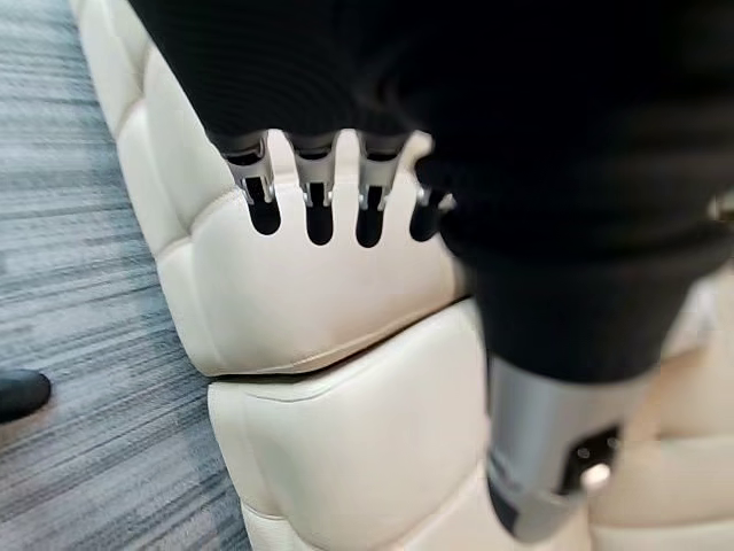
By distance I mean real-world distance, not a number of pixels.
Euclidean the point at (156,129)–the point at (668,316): 490mm
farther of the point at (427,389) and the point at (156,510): The point at (156,510)
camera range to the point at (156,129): 403mm
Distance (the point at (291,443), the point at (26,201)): 548mm
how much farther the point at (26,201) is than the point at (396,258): 96mm
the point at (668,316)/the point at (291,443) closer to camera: The point at (668,316)
